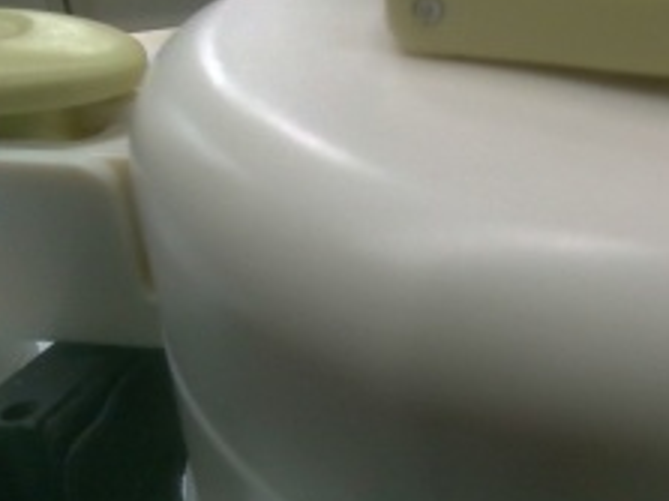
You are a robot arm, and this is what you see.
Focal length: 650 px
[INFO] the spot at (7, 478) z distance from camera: 6.7 cm
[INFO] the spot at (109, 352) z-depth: 7.4 cm
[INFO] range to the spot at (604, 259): 3.9 cm
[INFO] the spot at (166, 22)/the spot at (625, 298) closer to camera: The spot at (625, 298)
